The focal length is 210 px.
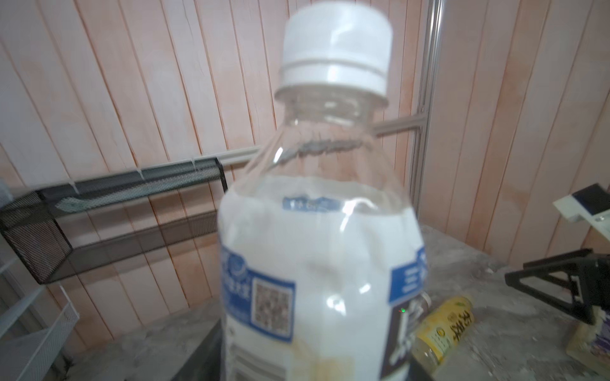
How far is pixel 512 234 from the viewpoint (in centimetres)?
65.5

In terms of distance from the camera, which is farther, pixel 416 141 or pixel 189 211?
pixel 416 141

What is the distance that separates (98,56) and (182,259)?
0.459 m

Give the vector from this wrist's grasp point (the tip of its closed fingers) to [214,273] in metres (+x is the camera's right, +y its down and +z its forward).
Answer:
(-0.252, 0.165, 0.548)

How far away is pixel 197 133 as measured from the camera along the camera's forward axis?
0.529 metres

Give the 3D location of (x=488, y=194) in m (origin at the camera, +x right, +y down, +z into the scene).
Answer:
(0.609, -0.006, 0.684)

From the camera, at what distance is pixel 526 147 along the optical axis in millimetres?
581

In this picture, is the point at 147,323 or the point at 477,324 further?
the point at 147,323

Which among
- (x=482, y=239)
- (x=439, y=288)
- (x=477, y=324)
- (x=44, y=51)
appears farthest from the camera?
(x=482, y=239)

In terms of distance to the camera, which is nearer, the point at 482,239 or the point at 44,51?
the point at 44,51

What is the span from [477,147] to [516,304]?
1.392 ft

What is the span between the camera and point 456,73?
0.678 metres

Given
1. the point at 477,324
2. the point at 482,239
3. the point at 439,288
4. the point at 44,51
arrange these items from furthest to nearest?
1. the point at 482,239
2. the point at 439,288
3. the point at 477,324
4. the point at 44,51

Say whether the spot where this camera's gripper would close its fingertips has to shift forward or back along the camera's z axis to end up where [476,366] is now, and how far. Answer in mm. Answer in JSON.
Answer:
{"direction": "forward", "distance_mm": 317}

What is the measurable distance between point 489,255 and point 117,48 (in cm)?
115.0

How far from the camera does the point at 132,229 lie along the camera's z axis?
1.716 ft

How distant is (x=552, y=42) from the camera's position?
50.0cm

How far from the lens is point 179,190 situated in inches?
21.46

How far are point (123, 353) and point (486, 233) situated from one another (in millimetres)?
1097

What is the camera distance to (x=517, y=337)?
447 millimetres

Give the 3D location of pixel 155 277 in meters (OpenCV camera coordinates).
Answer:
(-0.385, 0.203, 0.574)

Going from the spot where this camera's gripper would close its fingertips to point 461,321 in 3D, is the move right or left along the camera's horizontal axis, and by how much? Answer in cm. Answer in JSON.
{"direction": "right", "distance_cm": 33.3}

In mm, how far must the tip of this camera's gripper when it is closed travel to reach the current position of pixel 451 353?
524

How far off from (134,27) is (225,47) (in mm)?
172

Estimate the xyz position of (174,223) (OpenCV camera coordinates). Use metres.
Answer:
(-0.312, 0.063, 0.536)

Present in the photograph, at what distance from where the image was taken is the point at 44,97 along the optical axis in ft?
1.310

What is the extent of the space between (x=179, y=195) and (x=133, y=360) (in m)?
0.370
